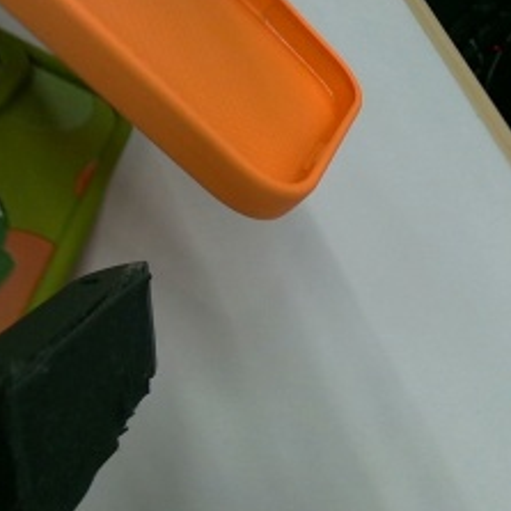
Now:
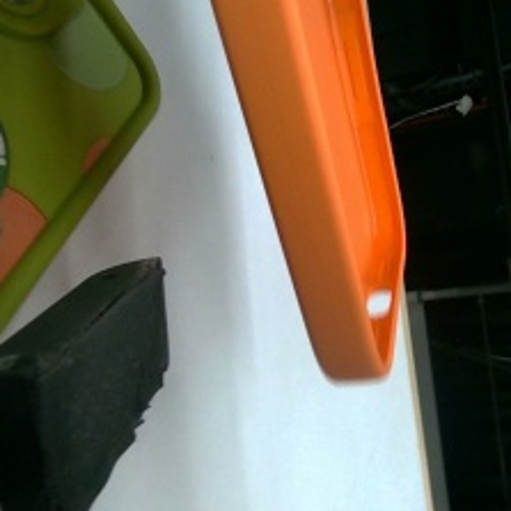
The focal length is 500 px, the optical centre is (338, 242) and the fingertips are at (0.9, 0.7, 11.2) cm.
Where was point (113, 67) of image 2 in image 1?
[82, 106]
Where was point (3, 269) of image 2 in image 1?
[25, 291]
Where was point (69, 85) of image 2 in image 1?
[44, 136]
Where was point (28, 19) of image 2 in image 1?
out of view
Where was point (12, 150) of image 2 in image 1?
[5, 201]
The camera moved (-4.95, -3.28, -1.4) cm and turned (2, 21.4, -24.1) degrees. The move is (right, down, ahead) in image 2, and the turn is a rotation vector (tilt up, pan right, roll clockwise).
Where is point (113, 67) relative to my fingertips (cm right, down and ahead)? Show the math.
In image 1: (82, 106)
Lens distortion: small
Corrected for the turn = (82, 106) rotated by (-2, -21.4, 24.1) degrees = (-101, -76)
Parallax in x = -101 - 113 = -214 px
Pixels from centre = -101 - 338 = -439 px
Depth = (focal length * move right - pixels from centre * move ahead) / parallax = (500 * (-4.95) - (-439) * (-1.4)) / (-214) = (-2475 - 614.6) / (-214) = -3089.6 / (-214) = 14.4 cm
Right of the camera = (x - centre x) * depth / focal length = (113 - 338) * 14.4 / 500 = -6.5 cm
Down from the camera = (y - centre y) * depth / focal length = (67 - 242) * 14.4 / 500 = -5.0 cm
Offset = (right, down, depth) - fingertips = (-6.5, -5.0, 14.4) - (0.9, 0.7, 11.2) = (-7.4, -5.7, 3.2) cm
If I closed now, would that point be between the fingertips? no
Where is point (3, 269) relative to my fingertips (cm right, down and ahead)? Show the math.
In image 1: (25, 291)
Lens distortion: small
Corrected for the turn = (25, 291) rotated by (-2, -21.4, 24.1) degrees = (-322, 95)
Parallax in x = -322 - 3 = -325 px
Pixels from centre = -322 - 338 = -660 px
Depth = (focal length * move right - pixels from centre * move ahead) / parallax = (500 * (-4.95) - (-660) * (-1.4)) / (-325) = (-2475 - 924) / (-325) = -3399 / (-325) = 10.5 cm
Right of the camera = (x - centre x) * depth / focal length = (3 - 338) * 10.5 / 500 = -7.0 cm
Down from the camera = (y - centre y) * depth / focal length = (269 - 242) * 10.5 / 500 = 0.6 cm
Offset = (right, down, depth) - fingertips = (-7.0, 0.6, 10.5) - (0.9, 0.7, 11.2) = (-7.9, -0.1, -0.7) cm
If I closed now, would that point be between the fingertips? no
